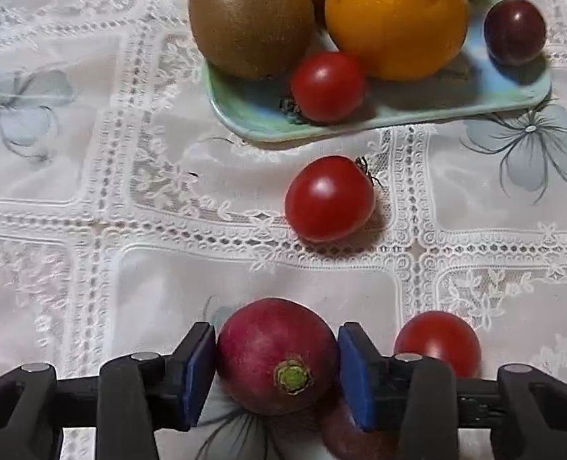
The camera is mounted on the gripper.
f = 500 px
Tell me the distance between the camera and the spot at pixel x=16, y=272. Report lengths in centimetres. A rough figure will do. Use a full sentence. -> From the lens, the spot at pixel x=16, y=272 is about 18 cm away.
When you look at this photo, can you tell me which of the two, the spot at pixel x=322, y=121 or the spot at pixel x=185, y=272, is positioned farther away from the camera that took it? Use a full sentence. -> Looking at the spot at pixel x=322, y=121 and the spot at pixel x=185, y=272, the one further back is the spot at pixel x=322, y=121.
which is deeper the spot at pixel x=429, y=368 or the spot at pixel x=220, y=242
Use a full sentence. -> As for the spot at pixel x=429, y=368 and the spot at pixel x=220, y=242, the farther away is the spot at pixel x=220, y=242.
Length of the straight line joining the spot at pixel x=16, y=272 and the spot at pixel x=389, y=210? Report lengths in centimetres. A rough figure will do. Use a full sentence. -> The straight-line distance between the spot at pixel x=16, y=272 and the spot at pixel x=389, y=210 is 16 cm.
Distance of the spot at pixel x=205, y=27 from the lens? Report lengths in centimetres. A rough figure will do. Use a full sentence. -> From the look of it, the spot at pixel x=205, y=27 is 21 cm from the camera.
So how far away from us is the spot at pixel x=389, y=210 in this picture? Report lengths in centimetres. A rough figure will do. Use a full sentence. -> The distance between the lens and the spot at pixel x=389, y=210 is 22 cm.
